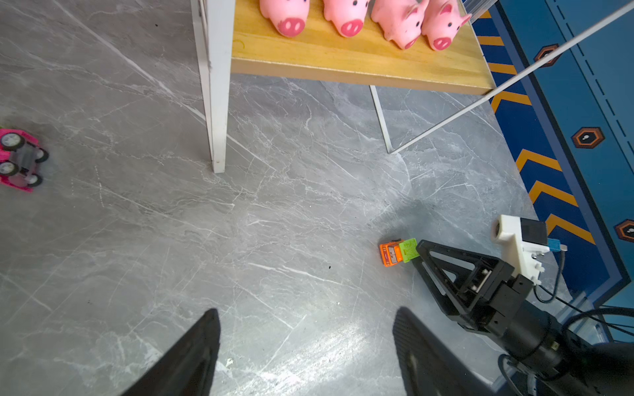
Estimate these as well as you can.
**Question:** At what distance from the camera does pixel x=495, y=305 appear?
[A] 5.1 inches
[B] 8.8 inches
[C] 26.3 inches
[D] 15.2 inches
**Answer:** [B]

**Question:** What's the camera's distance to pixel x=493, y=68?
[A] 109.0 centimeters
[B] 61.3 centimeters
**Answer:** [B]

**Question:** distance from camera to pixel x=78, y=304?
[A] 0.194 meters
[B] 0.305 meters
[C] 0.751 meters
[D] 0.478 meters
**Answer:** [A]

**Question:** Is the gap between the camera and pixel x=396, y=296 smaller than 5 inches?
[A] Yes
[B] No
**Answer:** [B]

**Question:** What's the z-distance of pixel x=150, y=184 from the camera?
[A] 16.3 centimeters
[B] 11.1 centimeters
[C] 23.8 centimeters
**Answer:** [C]

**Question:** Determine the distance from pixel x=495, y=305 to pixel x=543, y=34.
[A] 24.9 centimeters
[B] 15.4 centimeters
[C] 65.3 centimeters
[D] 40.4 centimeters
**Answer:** [C]

